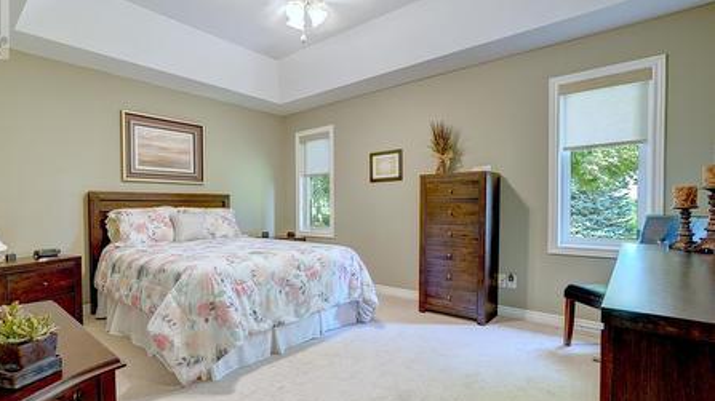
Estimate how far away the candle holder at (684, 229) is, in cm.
185.3
